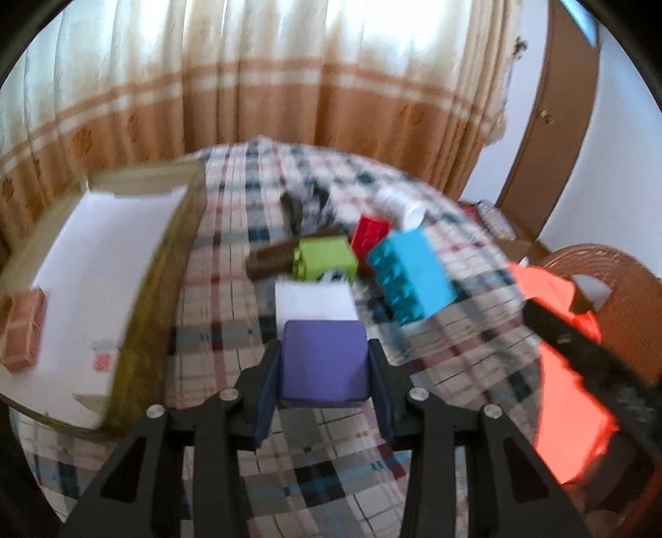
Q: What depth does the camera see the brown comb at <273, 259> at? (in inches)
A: Roughly 7.7 inches.
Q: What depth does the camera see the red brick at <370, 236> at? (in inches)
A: Roughly 8.9 inches.
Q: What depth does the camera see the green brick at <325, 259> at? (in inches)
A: Roughly 7.1 inches.
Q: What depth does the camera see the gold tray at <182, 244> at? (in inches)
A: Roughly 7.2 inches.
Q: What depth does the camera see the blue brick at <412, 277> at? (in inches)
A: Roughly 6.5 inches.
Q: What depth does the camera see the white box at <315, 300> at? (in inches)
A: Roughly 6.5 inches.
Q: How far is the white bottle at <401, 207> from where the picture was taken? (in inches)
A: Roughly 10.0 inches.
